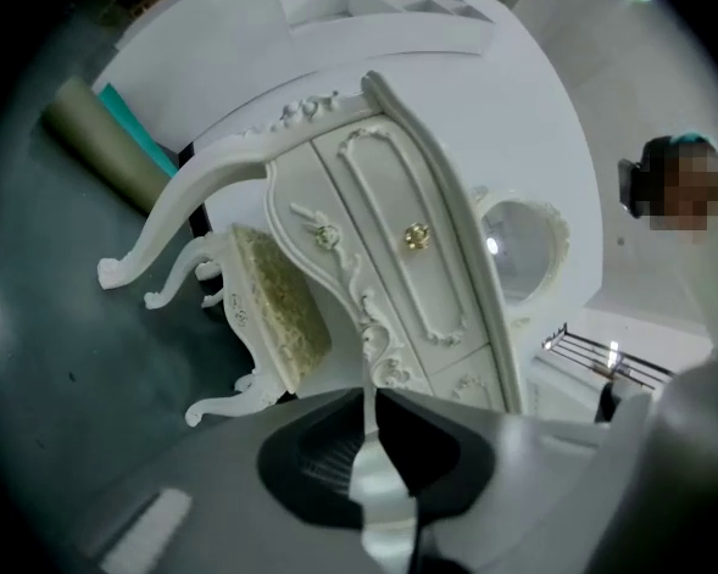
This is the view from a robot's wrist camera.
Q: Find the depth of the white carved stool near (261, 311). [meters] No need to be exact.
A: 0.33 m.
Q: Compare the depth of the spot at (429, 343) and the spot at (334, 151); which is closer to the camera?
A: The spot at (334, 151).
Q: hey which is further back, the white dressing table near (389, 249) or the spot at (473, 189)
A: The spot at (473, 189).
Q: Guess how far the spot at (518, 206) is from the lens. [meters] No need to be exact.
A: 0.64 m.
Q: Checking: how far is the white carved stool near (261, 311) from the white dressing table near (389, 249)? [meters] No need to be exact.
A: 0.26 m.
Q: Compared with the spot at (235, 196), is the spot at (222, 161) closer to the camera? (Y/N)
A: Y.
